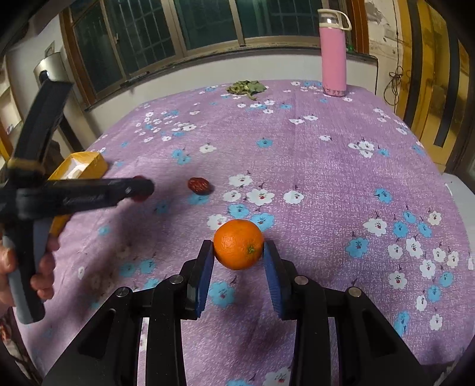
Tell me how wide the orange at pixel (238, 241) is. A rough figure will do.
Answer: 3 centimetres
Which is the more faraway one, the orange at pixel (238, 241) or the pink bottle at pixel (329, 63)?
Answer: the pink bottle
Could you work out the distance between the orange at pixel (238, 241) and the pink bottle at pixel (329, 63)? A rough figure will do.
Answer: 46 centimetres
